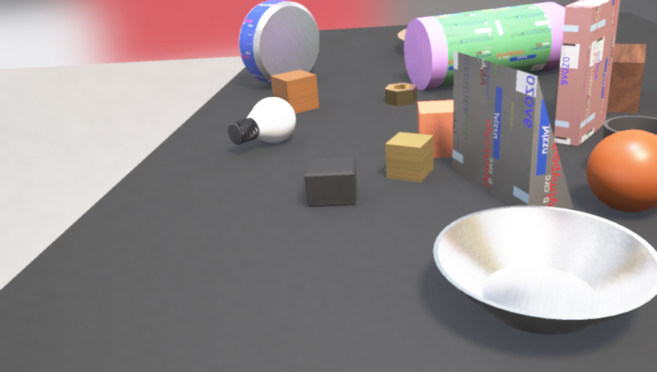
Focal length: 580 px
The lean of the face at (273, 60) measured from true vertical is 0 deg.
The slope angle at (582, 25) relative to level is 90 deg.
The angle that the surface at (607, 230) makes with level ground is 54 deg.
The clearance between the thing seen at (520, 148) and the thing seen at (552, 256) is 30 millimetres.
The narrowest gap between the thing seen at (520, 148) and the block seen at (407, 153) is 13 millimetres.
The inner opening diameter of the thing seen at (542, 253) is 83 millimetres.
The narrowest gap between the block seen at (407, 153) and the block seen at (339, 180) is 23 millimetres.
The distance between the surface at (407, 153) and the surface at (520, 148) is 77 millimetres.
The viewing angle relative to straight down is 66 deg.
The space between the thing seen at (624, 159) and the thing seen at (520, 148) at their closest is 11 millimetres.
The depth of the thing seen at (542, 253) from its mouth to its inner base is 20 millimetres.
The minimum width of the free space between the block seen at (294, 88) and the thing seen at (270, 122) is 52 millimetres.
